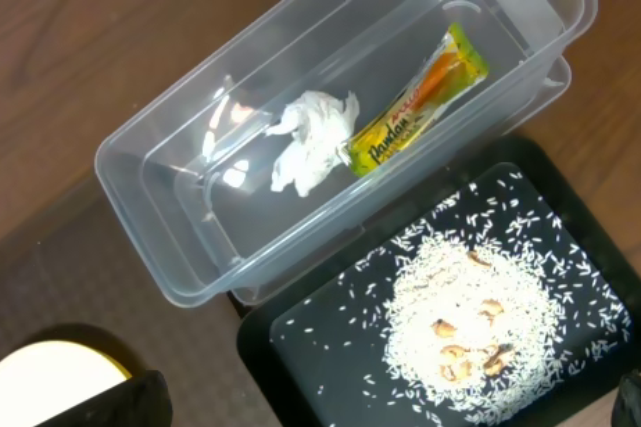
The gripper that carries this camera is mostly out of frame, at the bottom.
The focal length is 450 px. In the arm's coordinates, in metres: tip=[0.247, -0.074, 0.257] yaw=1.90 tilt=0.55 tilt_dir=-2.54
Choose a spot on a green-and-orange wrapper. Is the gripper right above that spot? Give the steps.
Green-and-orange wrapper: at (411, 100)
Where the gripper would land: (441, 325)
Error right in the image ≈ -0.021 m
Error up in the image ≈ 0.172 m
Image right, in the arm's axes = (cos(yaw), sin(yaw)) = (cos(1.90), sin(1.90)) = (-0.323, 0.946)
Image up, in the arm's axes = (-sin(yaw), cos(yaw)) = (-0.946, -0.323)
Move = error right × image right + error up × image up = -0.021 × (-0.323, 0.946) + 0.172 × (-0.946, -0.323) = (-0.156, -0.075) m
Target = tip + move = (0.247, -0.074) + (-0.156, -0.075) = (0.091, -0.149) m
Length of the move = √((-0.156)² + (-0.075)²) = 0.173 m
Lined up (within 0.02 m)? 0.173 ≥ 0.02, so no
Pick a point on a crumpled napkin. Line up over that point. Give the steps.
Crumpled napkin: at (310, 139)
Where the gripper would land: (441, 325)
Error right in the image ≈ -0.100 m
Error up in the image ≈ 0.145 m
Image right, in the arm's axes = (cos(yaw), sin(yaw)) = (cos(1.90), sin(1.90)) = (-0.323, 0.946)
Image up, in the arm's axes = (-sin(yaw), cos(yaw)) = (-0.946, -0.323)
Move = error right × image right + error up × image up = -0.100 × (-0.323, 0.946) + 0.145 × (-0.946, -0.323) = (-0.105, -0.141) m
Target = tip + move = (0.247, -0.074) + (-0.105, -0.141) = (0.142, -0.215) m
Length of the move = √((-0.105)² + (-0.141)²) = 0.176 m
Lined up before moving (within 0.02 m)? 0.176 ≥ 0.02, so no
